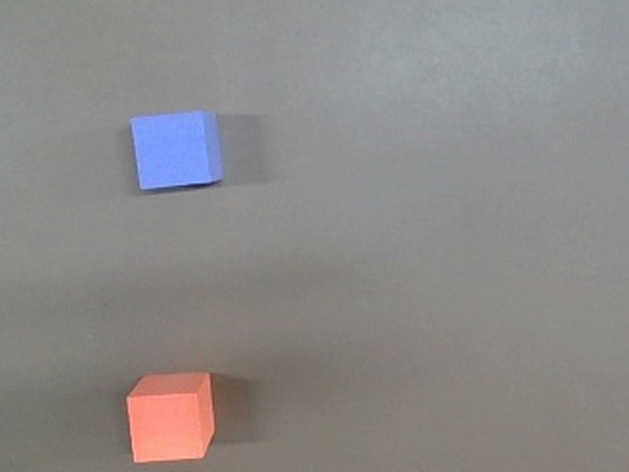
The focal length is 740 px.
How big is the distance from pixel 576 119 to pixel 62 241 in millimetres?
488

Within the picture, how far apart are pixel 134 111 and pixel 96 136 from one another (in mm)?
42

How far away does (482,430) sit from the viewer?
27.78 inches

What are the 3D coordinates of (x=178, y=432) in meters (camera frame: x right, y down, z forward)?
(-0.119, 0.174, 0.668)

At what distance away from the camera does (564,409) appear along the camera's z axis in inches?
27.41

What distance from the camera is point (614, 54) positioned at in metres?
0.65

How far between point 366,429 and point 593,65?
1.318 ft

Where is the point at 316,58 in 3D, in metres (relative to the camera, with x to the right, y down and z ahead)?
(0.003, -0.160, 0.666)

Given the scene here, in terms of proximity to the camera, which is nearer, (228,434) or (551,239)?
(551,239)

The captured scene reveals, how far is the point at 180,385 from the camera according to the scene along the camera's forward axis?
2.267 feet

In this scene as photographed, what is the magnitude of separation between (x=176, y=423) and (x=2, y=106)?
326mm

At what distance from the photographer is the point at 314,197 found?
0.69 meters

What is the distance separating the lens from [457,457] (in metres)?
0.71

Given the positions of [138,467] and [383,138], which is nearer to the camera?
[383,138]

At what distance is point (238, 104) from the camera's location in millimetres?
677

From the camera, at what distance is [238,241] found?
0.70m

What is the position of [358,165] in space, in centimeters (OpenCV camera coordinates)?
(4.1, -6.5, 67.8)

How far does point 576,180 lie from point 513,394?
0.698ft

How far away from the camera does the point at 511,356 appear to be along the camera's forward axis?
2.273 feet

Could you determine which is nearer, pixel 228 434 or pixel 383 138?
pixel 383 138

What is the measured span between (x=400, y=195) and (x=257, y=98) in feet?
0.52
